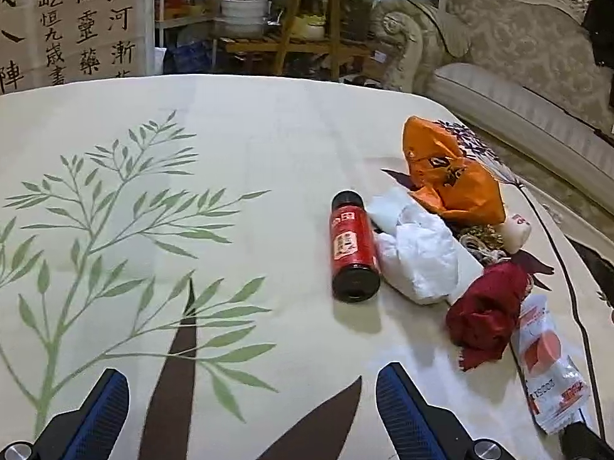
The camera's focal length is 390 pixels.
After swapping the red wrapper with the red bottle at pixel (x=352, y=247), is the red wrapper on the left or right side of the red bottle at pixel (x=352, y=247), as seen by the camera?
a) left b) right
Answer: a
If a robot asked for the item further right, in the camera's view, chose wrongly, which did it take, the red bottle at pixel (x=352, y=247) or the red wrapper?
a) the red wrapper b) the red bottle
Answer: b
Which vertical edge of the frame is not the closest one to the printed sachet at pixel (x=551, y=374), left or right?
a) left b) right
Answer: a
